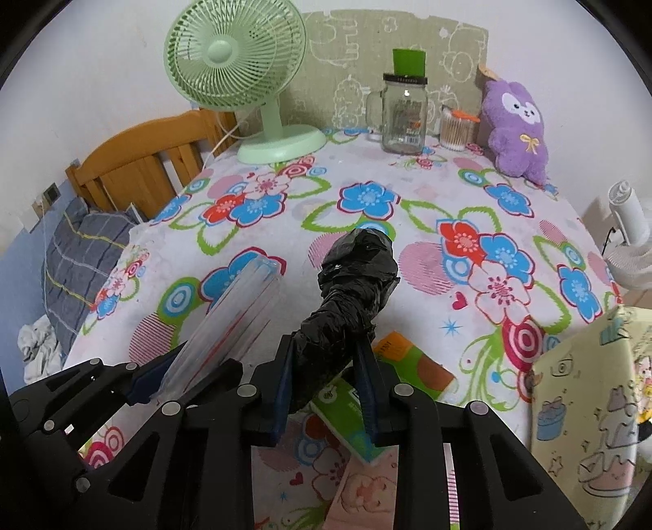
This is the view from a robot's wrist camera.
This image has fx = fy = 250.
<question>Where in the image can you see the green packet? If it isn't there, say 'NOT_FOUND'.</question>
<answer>[407, 367]</answer>
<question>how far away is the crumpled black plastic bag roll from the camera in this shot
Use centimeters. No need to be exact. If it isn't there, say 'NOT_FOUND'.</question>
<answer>12 centimeters</answer>
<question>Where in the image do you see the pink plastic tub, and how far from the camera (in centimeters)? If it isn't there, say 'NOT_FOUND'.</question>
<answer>NOT_FOUND</answer>
